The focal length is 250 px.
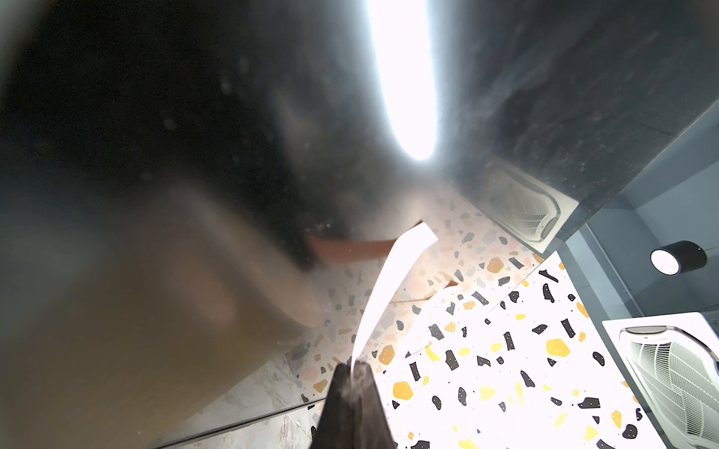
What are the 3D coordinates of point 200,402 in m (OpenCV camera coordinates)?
(-0.089, 0.091, 0.144)

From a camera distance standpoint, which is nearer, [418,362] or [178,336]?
[178,336]

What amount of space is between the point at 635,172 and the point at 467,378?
788mm

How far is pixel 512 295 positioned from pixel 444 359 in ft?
0.950

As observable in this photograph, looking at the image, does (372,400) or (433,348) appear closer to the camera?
(372,400)

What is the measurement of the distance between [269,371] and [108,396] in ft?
0.265

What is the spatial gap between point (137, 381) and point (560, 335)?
38.78 inches

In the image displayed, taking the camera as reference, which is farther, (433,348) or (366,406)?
(433,348)

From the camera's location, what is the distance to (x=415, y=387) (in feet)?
2.585

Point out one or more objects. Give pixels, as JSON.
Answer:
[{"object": "sticky note", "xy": [389, 280]}]

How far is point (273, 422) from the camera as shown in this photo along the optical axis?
0.605 metres

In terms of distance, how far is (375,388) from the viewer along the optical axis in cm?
7.9

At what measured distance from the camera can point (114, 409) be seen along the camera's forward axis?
0.099m

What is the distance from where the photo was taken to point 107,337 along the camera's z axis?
2.46 inches

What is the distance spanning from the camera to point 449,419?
0.743 m

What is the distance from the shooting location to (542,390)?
71.8 cm

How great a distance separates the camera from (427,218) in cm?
8.6

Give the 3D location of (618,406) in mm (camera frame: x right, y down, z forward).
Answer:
(712, 439, 677)
